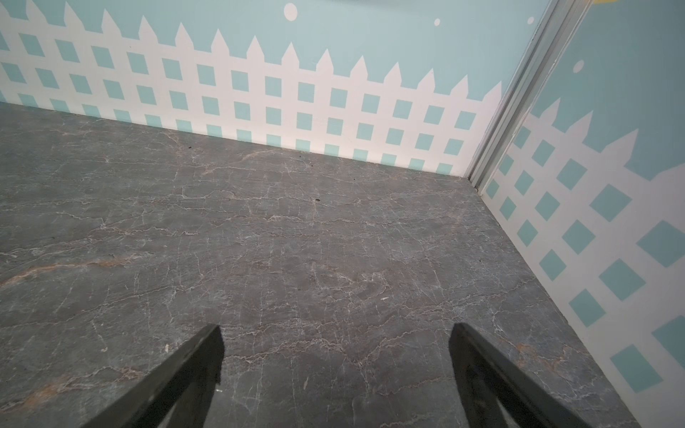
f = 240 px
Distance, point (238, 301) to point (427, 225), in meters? 0.255 m
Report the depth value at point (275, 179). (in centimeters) 37.0 cm
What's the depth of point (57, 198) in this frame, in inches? 10.9 in
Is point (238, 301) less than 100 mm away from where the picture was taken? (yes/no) no
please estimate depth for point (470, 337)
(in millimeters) 83 mm
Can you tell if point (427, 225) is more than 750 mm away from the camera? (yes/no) no
